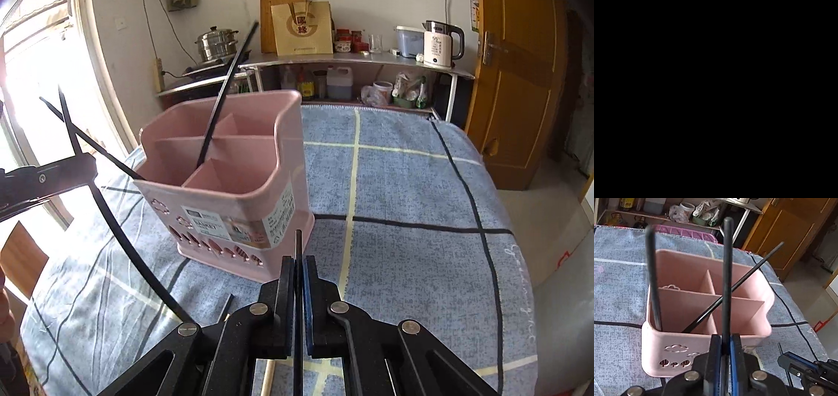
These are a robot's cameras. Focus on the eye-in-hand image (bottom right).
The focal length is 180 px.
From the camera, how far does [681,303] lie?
0.202 m

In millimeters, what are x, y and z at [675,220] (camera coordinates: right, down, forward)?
(-324, -599, 1341)

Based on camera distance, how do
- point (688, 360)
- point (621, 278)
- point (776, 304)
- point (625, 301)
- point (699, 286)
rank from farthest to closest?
point (776, 304)
point (621, 278)
point (625, 301)
point (699, 286)
point (688, 360)

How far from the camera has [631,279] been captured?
0.330 metres

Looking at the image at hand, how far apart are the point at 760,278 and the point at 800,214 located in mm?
1451

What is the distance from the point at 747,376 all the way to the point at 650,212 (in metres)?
1.465

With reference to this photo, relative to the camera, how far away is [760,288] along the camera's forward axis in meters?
0.245

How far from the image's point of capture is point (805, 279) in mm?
2523

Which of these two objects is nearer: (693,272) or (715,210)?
(693,272)

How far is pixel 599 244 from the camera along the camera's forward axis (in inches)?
14.07

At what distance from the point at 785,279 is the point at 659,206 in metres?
1.707

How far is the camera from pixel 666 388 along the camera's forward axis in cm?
7.2

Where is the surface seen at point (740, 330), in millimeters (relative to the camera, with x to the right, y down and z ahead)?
(35, 48, 265)

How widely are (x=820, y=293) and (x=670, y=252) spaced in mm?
2742

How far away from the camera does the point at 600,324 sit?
0.243 m

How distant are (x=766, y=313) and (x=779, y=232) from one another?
4.582 feet

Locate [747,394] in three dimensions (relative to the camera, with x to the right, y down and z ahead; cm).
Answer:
(1.3, 4.2, 7.1)

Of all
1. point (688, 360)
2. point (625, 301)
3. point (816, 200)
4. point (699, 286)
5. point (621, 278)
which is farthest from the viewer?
point (816, 200)

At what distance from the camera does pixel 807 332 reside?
417 mm

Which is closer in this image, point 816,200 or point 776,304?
point 776,304

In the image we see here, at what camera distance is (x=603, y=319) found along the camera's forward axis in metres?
0.253

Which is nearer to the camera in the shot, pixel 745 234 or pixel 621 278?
pixel 621 278

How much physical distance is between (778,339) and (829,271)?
12.913 feet
